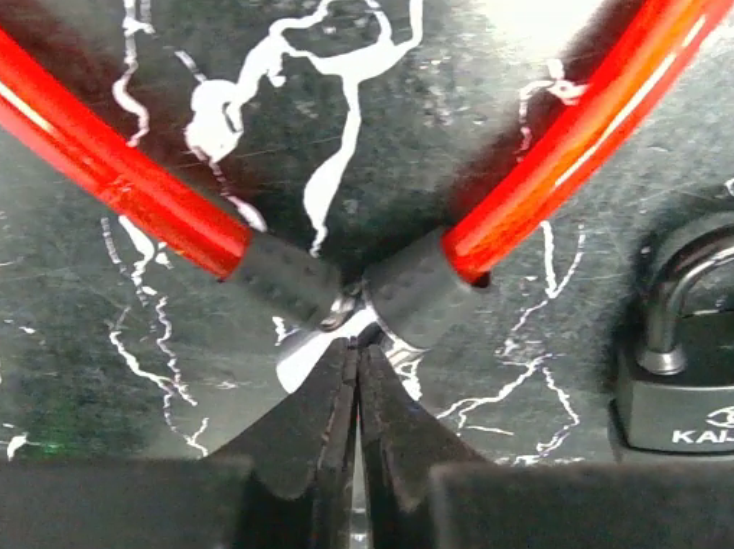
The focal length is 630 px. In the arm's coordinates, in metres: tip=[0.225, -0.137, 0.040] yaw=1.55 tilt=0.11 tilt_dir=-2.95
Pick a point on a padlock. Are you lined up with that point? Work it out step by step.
Padlock: at (730, 376)
Spot straight below the gripper: (358, 283)
Error right in the image ≈ 0.094 m
Error up in the image ≈ -0.010 m
Image right, in the arm's axes = (cos(yaw), sin(yaw)) = (cos(1.55), sin(1.55)) = (0.021, 1.000)
Image up, in the arm's axes = (-sin(yaw), cos(yaw)) = (-1.000, 0.021)
Move = error right * image right + error up * image up = 0.094 * (0.021, 1.000) + (-0.010) * (-1.000, 0.021) = (0.012, 0.094) m
New position = tip + move = (0.225, -0.137) + (0.012, 0.094) = (0.237, -0.043) m
Length of the move = sqrt(0.012^2 + 0.094^2) = 0.095 m
Lined up (within 0.02 m)? 0.095 >= 0.02, so no
